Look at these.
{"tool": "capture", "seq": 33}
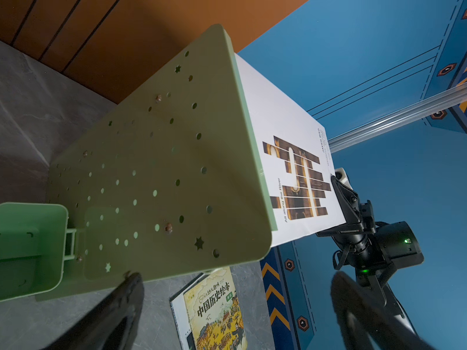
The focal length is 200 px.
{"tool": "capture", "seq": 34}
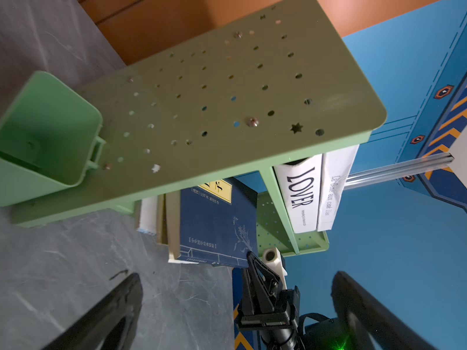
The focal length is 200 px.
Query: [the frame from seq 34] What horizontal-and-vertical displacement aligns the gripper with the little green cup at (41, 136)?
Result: Left 238 millimeters, up 17 millimeters
